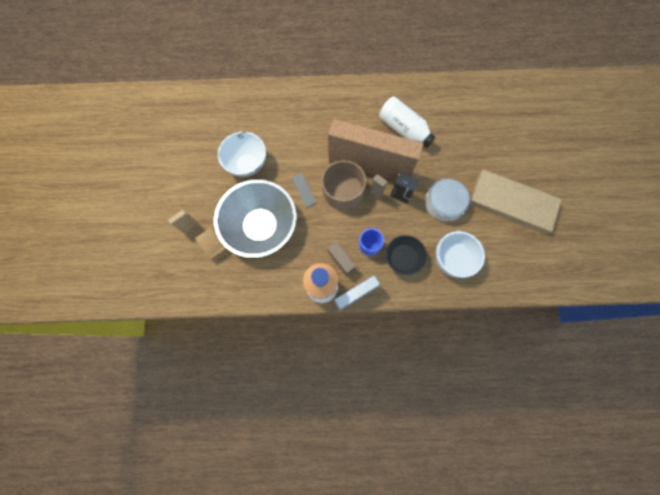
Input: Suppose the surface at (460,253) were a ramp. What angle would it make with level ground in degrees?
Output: 1°
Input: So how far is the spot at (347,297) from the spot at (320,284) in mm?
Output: 90 millimeters
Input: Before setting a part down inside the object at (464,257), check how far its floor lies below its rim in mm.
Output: 33 millimeters
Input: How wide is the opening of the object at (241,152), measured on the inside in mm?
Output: 93 millimeters
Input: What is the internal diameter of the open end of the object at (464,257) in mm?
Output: 84 millimeters
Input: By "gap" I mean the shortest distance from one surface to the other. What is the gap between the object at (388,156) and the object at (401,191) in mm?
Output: 11 millimeters
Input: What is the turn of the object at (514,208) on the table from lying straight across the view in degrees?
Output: 24°
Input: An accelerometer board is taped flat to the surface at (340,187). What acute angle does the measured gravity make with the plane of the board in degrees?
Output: 90°
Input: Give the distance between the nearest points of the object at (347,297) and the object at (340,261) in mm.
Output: 32 millimeters
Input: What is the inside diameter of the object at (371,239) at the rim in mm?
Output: 41 millimeters
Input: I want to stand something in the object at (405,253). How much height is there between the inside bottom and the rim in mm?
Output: 22 millimeters
